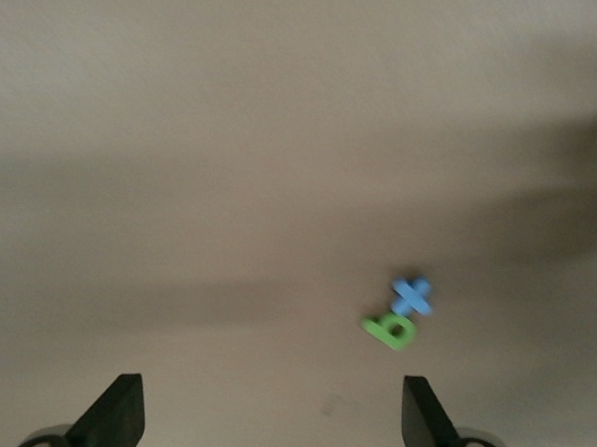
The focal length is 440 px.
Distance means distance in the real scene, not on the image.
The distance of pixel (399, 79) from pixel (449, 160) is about 5.8 cm.
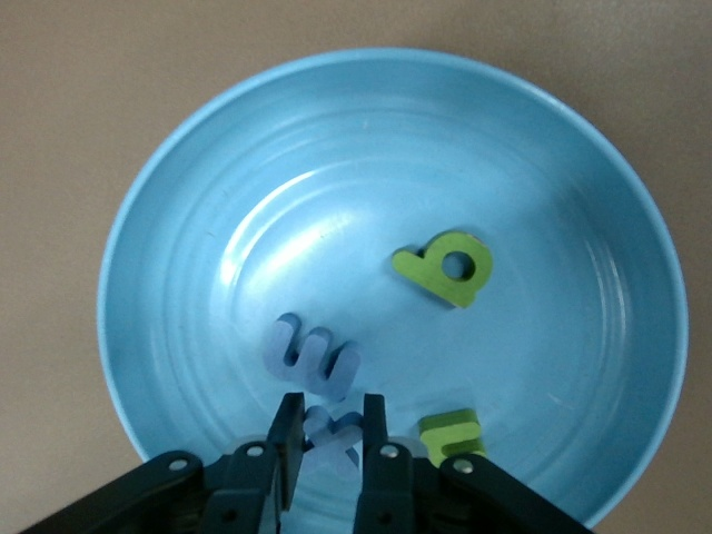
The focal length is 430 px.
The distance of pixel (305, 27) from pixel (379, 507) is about 14.7 cm.
